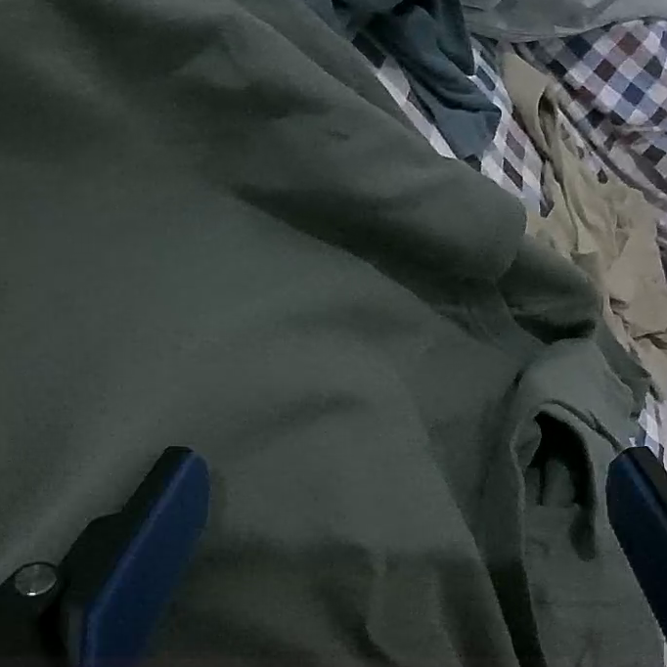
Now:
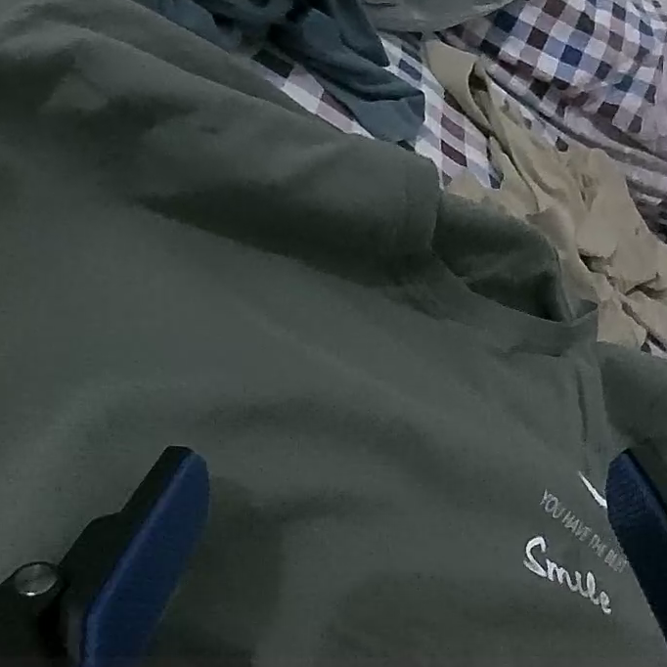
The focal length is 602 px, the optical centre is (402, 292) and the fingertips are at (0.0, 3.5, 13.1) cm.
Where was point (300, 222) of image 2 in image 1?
[386, 233]
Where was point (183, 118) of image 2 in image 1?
[313, 117]
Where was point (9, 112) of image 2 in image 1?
[137, 68]
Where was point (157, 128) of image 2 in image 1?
[284, 120]
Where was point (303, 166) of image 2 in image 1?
[412, 188]
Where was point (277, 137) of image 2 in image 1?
[394, 154]
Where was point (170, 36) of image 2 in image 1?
[308, 24]
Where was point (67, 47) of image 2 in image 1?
[217, 19]
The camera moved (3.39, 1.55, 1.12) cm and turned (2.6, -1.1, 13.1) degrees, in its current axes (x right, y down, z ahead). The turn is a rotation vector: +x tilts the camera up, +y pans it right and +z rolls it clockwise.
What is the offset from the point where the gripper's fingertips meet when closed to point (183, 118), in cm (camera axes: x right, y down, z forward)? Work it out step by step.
Same point in image 1: (313, 117)
Lens distortion: too large to triangulate
Depth by eye ~ 18.0 cm
Right of the camera ~ -7.1 cm
Down from the camera ~ -5.6 cm
From the fingertips = (right, down, depth) - fingertips = (-7.1, -5.6, 18.0) - (0.0, 3.5, 13.1) = (-7.1, -9.1, 4.9) cm
Is that point where the fingertips would close? no
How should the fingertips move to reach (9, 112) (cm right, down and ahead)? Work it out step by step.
Same point in image 1: (137, 68)
Lens distortion: too large to triangulate
Depth by eye ~ 14.6 cm
Right of the camera ~ -11.8 cm
Down from the camera ~ -5.4 cm
From the fingertips = (right, down, depth) - fingertips = (-11.8, -5.4, 14.6) - (0.0, 3.5, 13.1) = (-11.8, -8.9, 1.5) cm
Is that point where the fingertips would close? no
